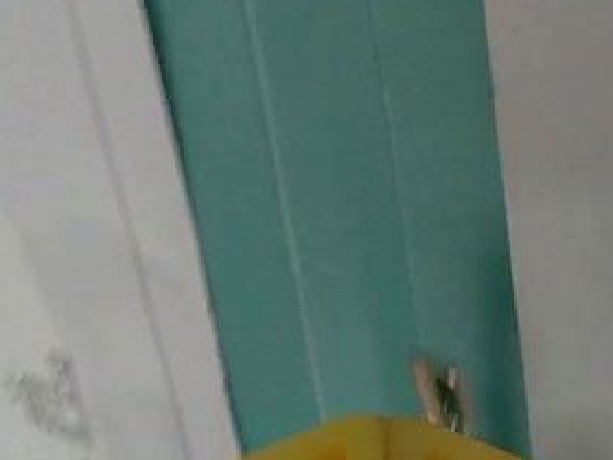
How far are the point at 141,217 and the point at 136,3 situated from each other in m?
0.037

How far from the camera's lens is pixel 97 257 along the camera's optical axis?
15.8cm

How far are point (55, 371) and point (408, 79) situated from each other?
0.323ft

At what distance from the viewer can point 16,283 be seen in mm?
171

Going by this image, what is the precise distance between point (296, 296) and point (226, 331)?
0.056 ft

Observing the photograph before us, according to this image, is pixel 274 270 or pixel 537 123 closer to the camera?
pixel 537 123

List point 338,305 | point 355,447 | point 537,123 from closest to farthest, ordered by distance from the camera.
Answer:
point 355,447 → point 537,123 → point 338,305

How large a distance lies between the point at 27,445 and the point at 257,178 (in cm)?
9.2

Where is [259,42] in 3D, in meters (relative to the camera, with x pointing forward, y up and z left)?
(0.126, 0.028, 0.007)

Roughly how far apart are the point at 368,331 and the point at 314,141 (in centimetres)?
3.3

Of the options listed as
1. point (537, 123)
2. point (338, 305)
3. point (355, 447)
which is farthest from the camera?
point (338, 305)

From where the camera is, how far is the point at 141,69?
0.136 m

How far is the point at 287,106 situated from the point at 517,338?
0.049 m

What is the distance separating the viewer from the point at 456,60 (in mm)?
115

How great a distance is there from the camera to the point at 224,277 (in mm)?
148

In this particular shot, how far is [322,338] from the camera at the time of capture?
145 mm

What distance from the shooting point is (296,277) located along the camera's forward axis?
5.58 inches

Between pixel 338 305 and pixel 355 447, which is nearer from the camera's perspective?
pixel 355 447

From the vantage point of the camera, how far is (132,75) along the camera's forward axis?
0.452 ft

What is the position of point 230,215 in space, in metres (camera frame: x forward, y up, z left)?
(0.142, 0.003, 0.012)

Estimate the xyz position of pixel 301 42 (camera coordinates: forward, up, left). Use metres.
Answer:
(0.123, 0.027, 0.001)

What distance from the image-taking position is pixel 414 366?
139mm

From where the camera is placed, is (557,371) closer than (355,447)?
No
